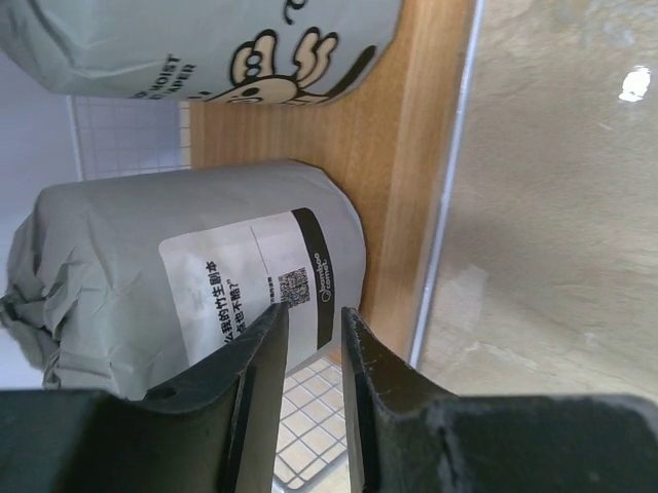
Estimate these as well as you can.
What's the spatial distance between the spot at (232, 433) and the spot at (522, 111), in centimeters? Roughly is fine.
14
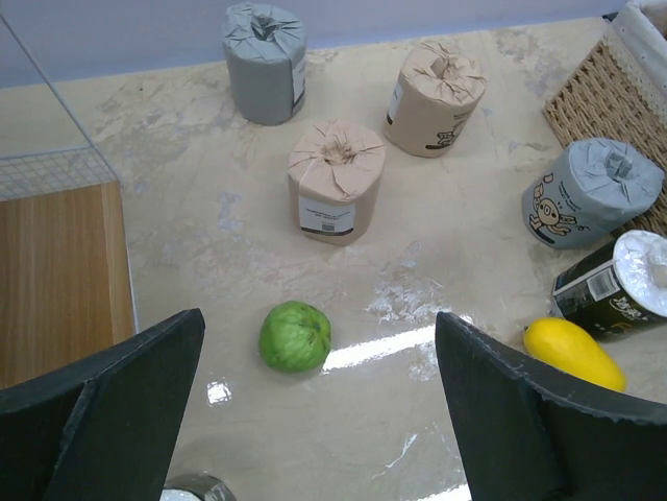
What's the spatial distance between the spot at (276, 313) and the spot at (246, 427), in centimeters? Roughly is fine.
12
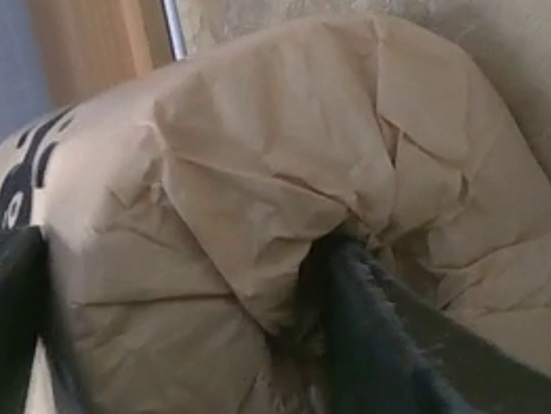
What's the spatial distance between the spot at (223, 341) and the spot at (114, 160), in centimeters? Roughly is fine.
3
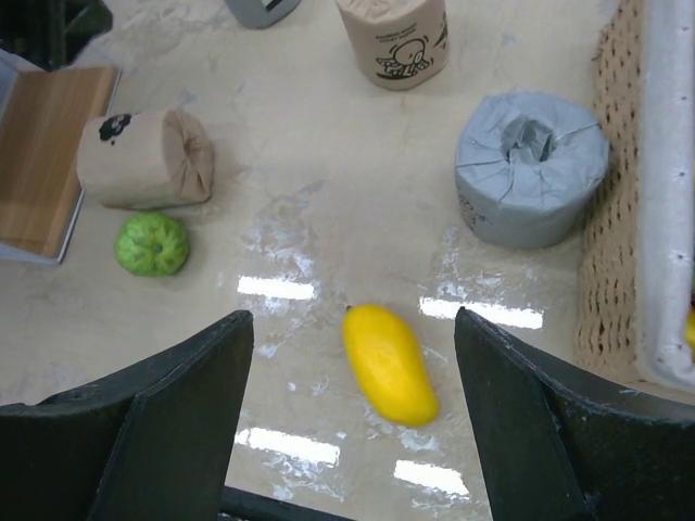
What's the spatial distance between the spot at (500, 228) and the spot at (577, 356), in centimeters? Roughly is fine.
13
